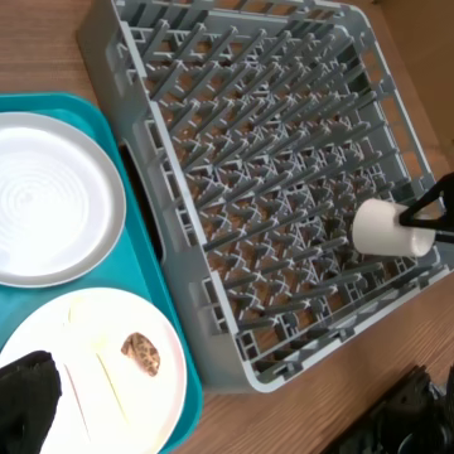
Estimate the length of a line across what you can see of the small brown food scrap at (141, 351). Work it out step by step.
Physical size ≈ 4.5 cm
Edge pixels: (126, 338), (158, 365)
Size in the image = √((158 − 126)² + (365 − 338)²) = 42 px
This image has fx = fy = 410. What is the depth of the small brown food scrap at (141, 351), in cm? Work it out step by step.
Depth = focal length × physical size ÷ size in the image = 410 × 4.5 ÷ 42 = 43.9 cm
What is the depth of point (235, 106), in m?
0.611
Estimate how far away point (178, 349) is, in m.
0.456
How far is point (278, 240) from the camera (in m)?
0.595
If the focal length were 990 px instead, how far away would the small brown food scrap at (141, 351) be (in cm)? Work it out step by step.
Depth = focal length × physical size ÷ size in the image = 990 × 4.5 ÷ 42 = 106.1 cm
